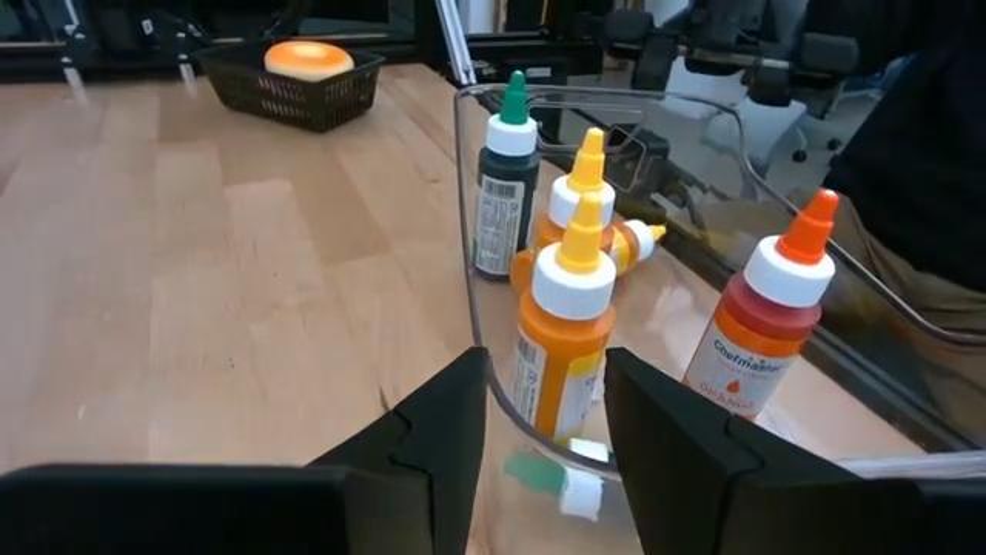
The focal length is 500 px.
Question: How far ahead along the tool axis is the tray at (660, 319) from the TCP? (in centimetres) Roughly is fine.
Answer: Roughly 19 cm ahead of the tips.

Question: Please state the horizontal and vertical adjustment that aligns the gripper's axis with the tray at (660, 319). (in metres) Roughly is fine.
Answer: The gripper should go 0.09 m right and 0.07 m down.

